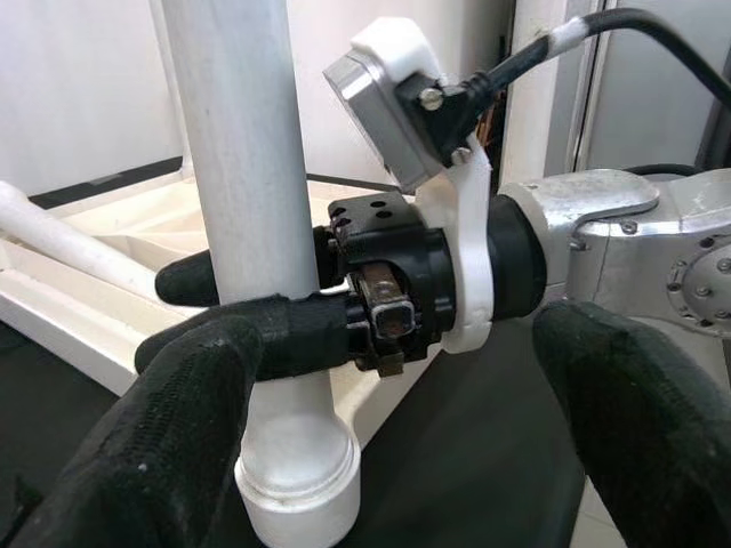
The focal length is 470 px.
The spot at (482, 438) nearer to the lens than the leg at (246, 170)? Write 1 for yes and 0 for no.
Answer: 0
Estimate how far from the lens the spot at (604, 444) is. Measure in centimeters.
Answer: 7.4 centimeters.
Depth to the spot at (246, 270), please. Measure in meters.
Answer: 0.152 meters.
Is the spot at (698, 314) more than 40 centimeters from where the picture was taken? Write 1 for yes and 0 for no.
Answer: 0
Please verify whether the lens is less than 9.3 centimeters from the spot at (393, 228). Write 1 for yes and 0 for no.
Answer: 0
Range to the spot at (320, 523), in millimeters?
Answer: 200 millimeters.
